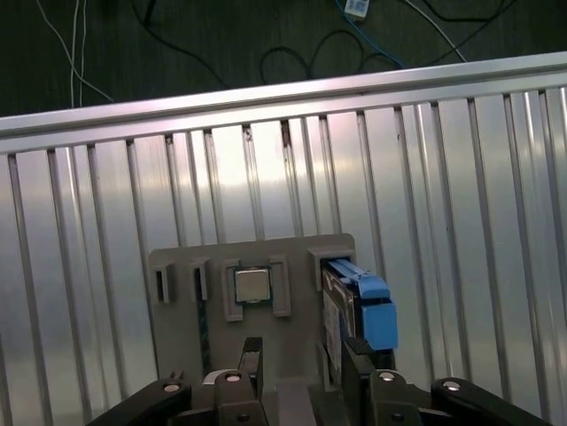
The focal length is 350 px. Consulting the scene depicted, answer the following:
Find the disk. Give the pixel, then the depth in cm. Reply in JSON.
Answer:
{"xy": [356, 306], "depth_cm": 20.9}

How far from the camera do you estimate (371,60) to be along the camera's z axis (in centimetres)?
120.6

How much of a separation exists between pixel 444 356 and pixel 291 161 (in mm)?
262

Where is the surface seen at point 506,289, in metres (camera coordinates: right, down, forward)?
(0.240, 0.078, 0.372)

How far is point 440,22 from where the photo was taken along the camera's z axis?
3.998 ft

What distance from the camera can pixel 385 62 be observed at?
120.8cm

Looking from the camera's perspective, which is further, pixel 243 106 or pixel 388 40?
pixel 388 40

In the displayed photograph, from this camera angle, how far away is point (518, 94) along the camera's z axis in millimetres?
371

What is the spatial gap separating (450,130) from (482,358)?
244mm

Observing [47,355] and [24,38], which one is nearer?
[47,355]

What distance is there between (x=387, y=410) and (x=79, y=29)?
1467 mm

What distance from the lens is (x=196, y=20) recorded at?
3.872 feet

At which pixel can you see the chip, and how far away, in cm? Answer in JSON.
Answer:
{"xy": [252, 286], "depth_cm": 34.2}

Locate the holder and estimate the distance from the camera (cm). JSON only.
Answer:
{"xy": [267, 251], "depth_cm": 35.4}

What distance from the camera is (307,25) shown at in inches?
46.97

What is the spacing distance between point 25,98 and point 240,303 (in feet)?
4.150

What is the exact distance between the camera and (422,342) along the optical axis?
1.212 feet

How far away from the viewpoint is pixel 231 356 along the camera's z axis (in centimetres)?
35.2

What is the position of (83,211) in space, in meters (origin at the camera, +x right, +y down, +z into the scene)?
(-0.202, -0.006, 0.357)
